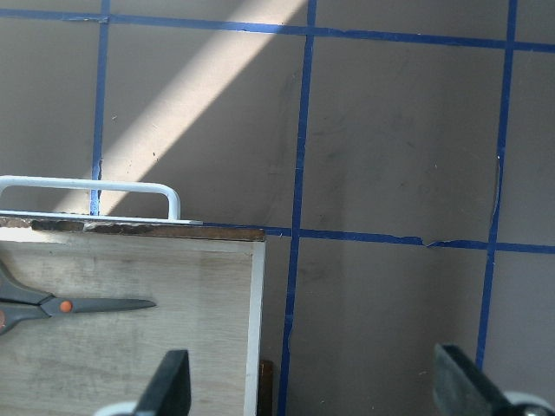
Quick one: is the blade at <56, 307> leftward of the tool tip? yes
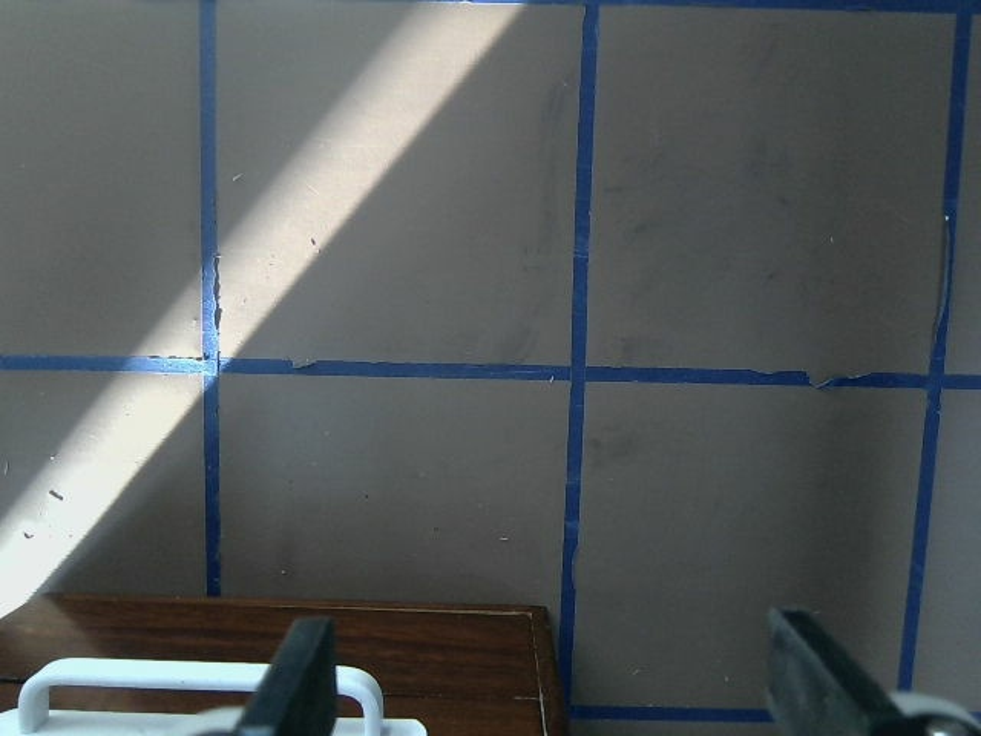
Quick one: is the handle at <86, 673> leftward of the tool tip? yes
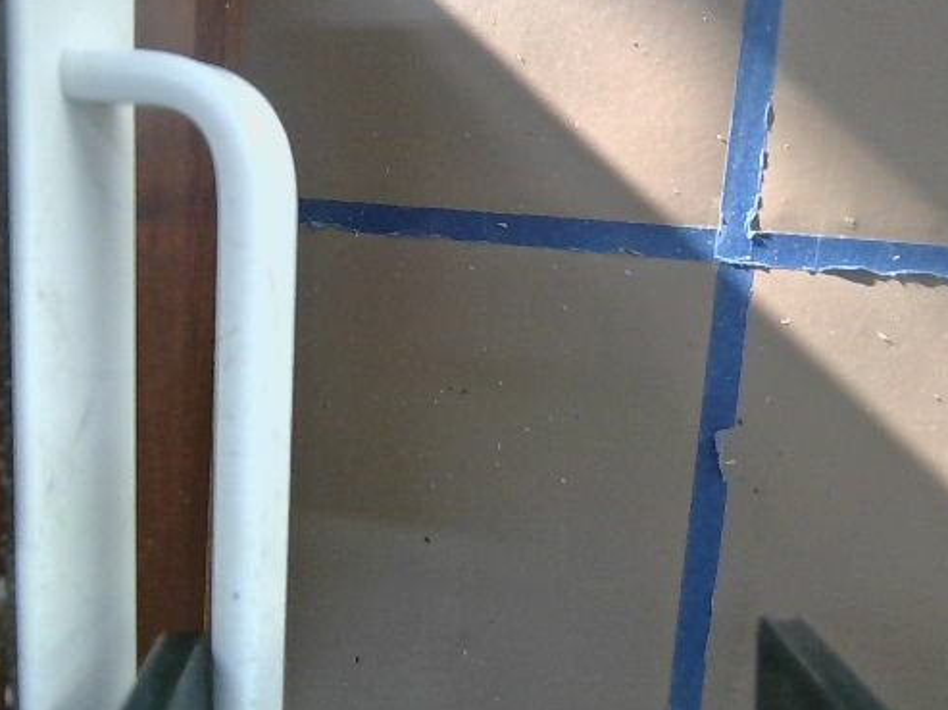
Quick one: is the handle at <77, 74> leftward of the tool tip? yes
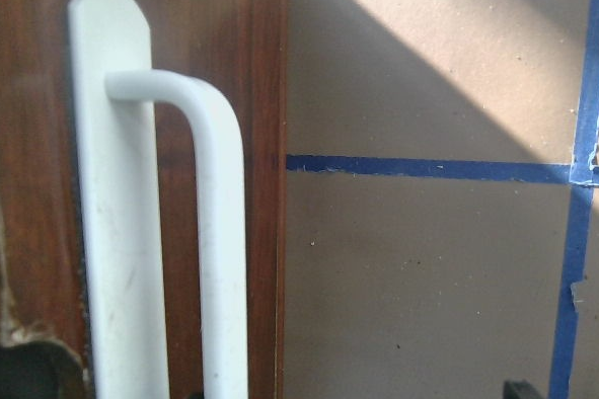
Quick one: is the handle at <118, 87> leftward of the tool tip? yes
